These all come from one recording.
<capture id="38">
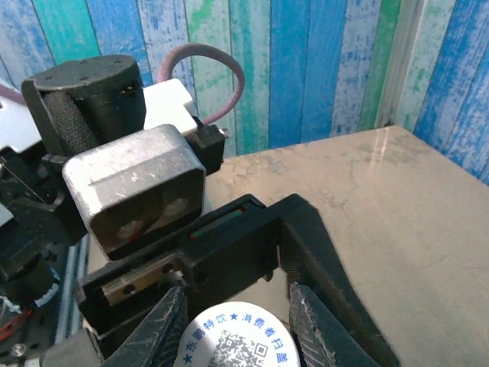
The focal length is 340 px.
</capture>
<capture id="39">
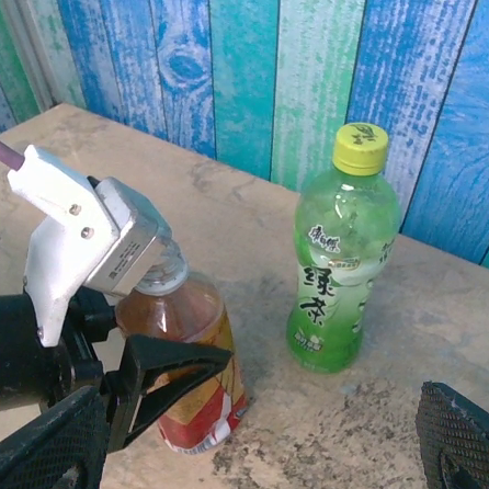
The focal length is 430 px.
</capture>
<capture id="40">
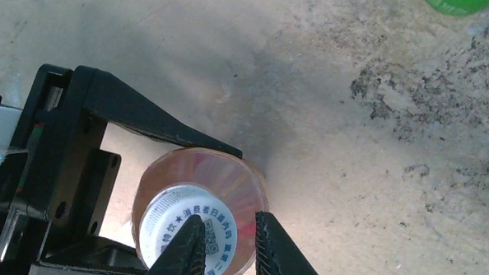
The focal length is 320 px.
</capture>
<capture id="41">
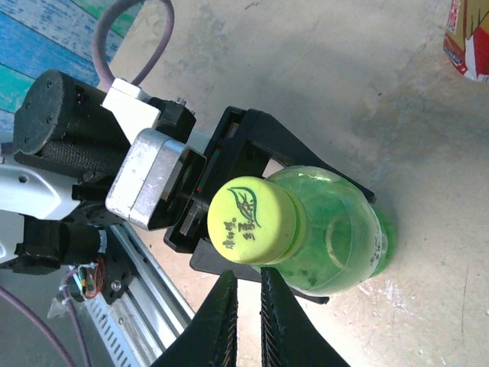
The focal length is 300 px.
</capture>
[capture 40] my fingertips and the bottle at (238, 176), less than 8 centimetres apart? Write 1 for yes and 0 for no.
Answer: 1
